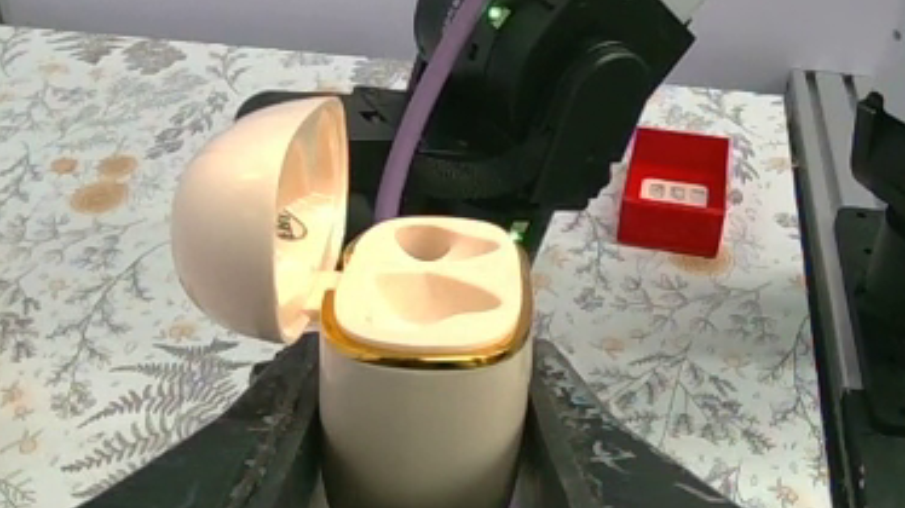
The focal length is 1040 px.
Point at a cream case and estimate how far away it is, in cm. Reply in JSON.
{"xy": [414, 301], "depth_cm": 10.7}
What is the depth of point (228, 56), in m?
0.893
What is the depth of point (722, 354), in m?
0.585
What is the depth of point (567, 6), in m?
0.322
